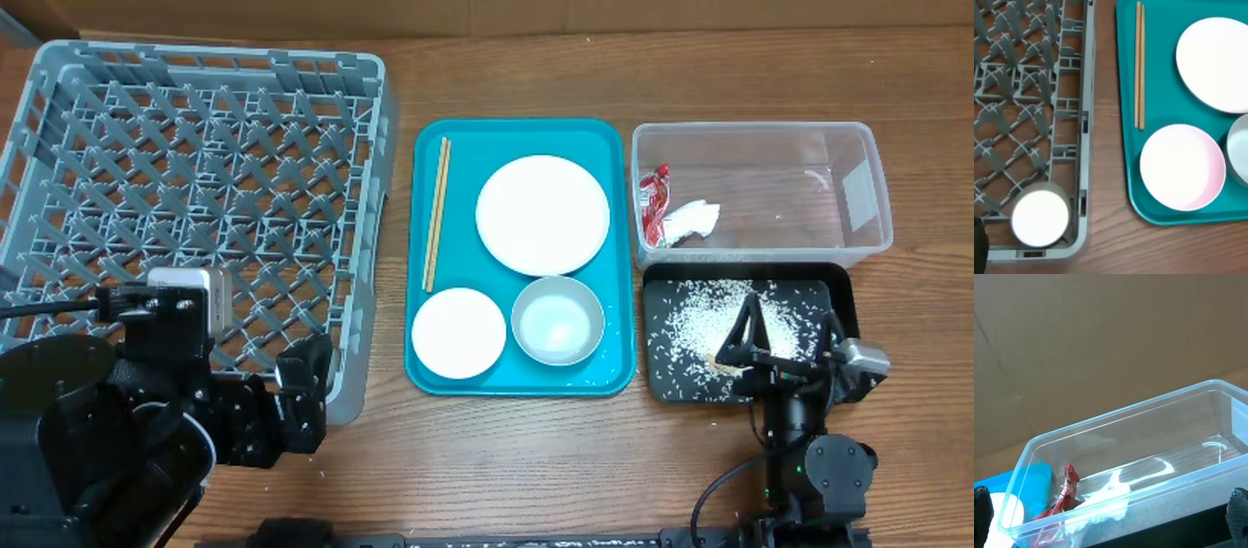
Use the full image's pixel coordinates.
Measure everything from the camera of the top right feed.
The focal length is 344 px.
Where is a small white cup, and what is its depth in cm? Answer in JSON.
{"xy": [1041, 217], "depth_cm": 34.7}
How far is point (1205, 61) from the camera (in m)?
0.59
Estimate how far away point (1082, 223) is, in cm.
36.2
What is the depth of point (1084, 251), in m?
0.45
